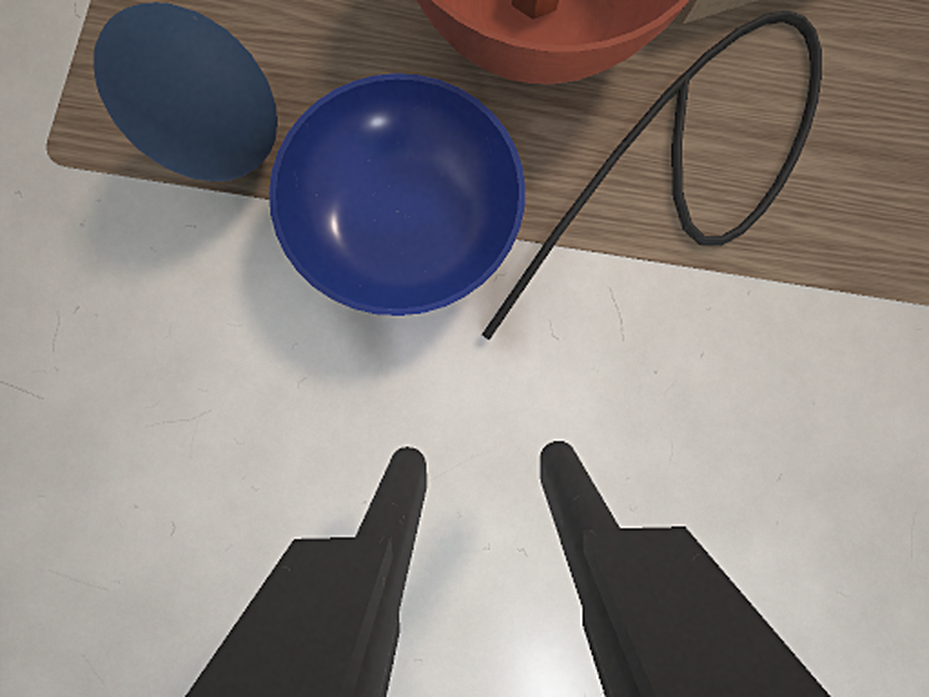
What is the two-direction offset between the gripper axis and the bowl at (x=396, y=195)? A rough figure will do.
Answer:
0.05 meters left and 0.12 meters up, then it's aligned.
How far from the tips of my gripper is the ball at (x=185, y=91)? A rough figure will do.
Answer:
Something like 0.19 meters.
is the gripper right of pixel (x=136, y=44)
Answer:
yep
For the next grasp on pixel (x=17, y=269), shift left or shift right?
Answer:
My answer: left.
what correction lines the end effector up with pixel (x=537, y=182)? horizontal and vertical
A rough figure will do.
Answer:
Move 0.03 meters right and 0.13 meters up to align with pixel (x=537, y=182).
